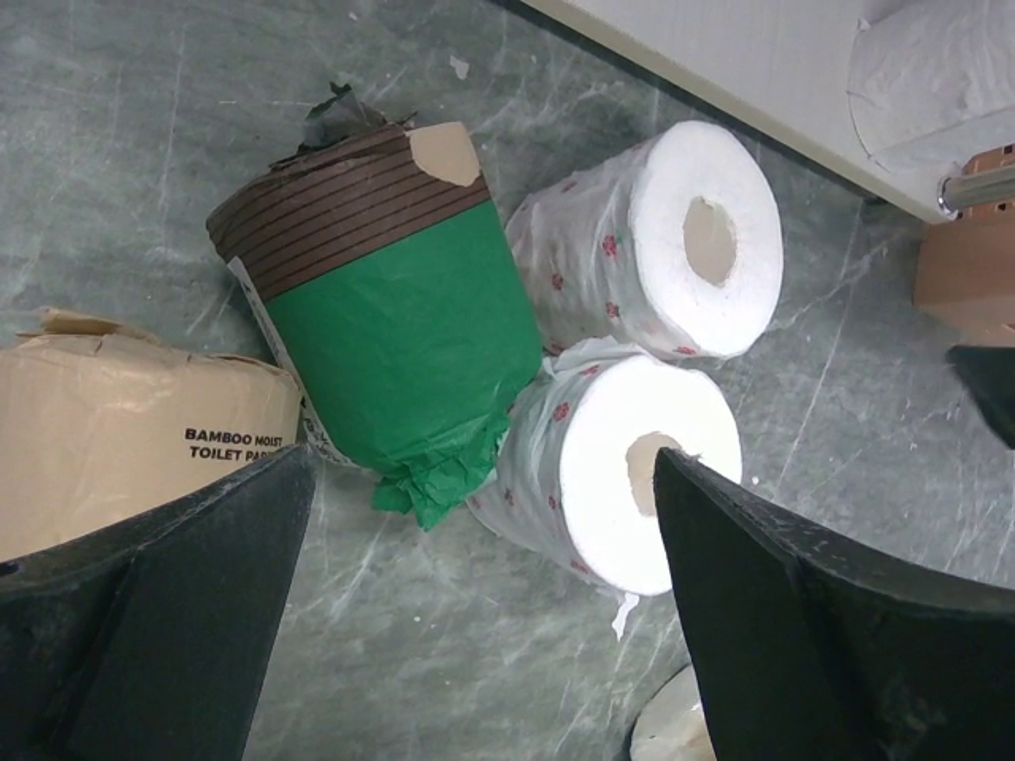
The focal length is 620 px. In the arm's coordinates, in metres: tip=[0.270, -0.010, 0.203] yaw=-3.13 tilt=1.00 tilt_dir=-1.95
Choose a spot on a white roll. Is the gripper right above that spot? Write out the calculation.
White roll: at (654, 249)
Where the gripper would land: (371, 437)
Offset right in the image: about 0.118 m
Offset up in the image: about 0.082 m
Image right, in the arm's axes = (cos(yaw), sin(yaw)) = (cos(-3.13), sin(-3.13)) = (-1.000, -0.012)
Image up, in the arm's axes = (-sin(yaw), cos(yaw)) = (0.012, -1.000)
Move = offset right * image right + offset up * image up = 0.118 * (-1.000, -0.012) + 0.082 * (0.012, -1.000) = (-0.117, -0.083) m
Target = tip + move = (0.270, -0.010) + (-0.117, -0.083) = (0.153, -0.093) m
Distance to move = sqrt((-0.117)^2 + (-0.083)^2) = 0.143 m
Lined up (within 0.02 m)? 0.143 >= 0.02, so no
